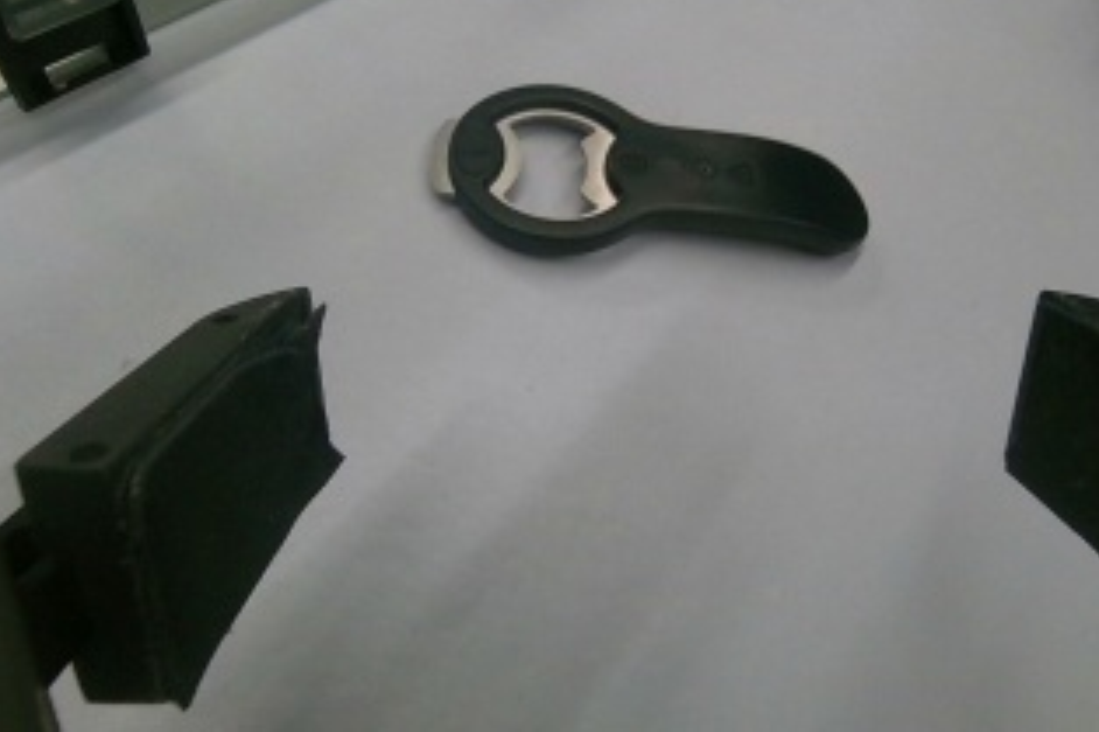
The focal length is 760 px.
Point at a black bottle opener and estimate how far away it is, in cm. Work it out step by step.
Pixel: (677, 180)
Opposite edges: (435, 171), (841, 171)
Size in the image = 841 - 435 = 406 px
True size: about 9.5 cm
Distance from the camera = focal length * true size / size in the image = 760 * 9.5 / 406 = 17.8 cm
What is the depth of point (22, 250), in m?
0.137
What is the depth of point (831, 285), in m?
0.174
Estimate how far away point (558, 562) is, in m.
0.128
